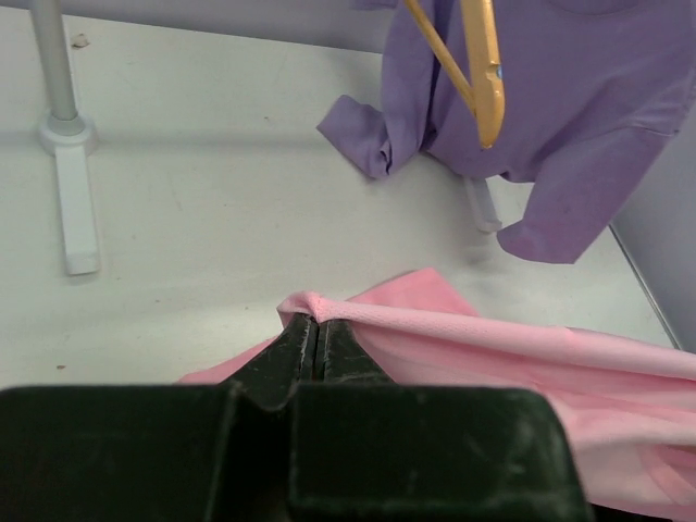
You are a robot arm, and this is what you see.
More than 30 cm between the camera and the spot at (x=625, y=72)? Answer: Yes.
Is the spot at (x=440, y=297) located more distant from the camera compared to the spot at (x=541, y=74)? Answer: Yes.
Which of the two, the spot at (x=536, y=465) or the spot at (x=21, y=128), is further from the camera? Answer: Looking at the spot at (x=536, y=465) and the spot at (x=21, y=128), the one further back is the spot at (x=21, y=128).
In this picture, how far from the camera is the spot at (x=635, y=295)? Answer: Along the camera's viewing axis, the spot at (x=635, y=295) is 71.1 cm out.
